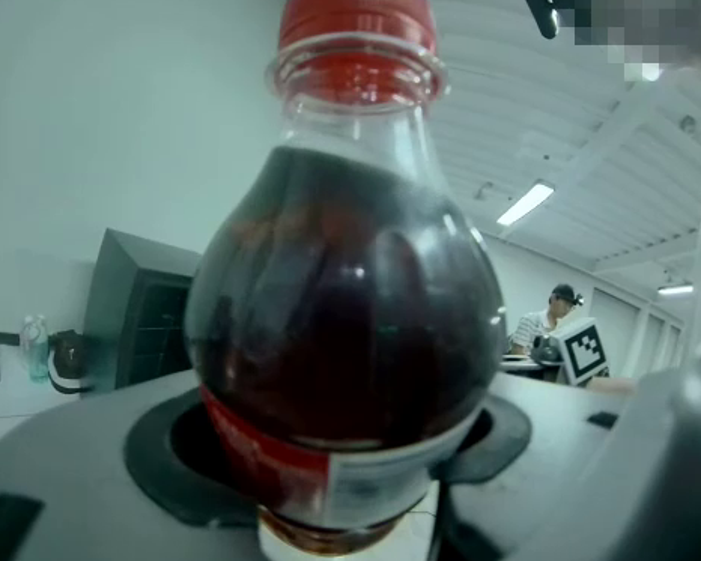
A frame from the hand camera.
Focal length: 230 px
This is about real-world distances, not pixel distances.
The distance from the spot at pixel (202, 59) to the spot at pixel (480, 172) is 3.194 m.
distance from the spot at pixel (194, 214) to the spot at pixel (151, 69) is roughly 0.713 m
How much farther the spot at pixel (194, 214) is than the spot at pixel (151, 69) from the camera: 0.529 m.
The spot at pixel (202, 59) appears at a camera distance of 0.600 m.
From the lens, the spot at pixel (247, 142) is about 1.075 m away.
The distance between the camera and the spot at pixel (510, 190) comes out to 2.701 m.
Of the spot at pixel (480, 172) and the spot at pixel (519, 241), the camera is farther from the spot at pixel (519, 241).
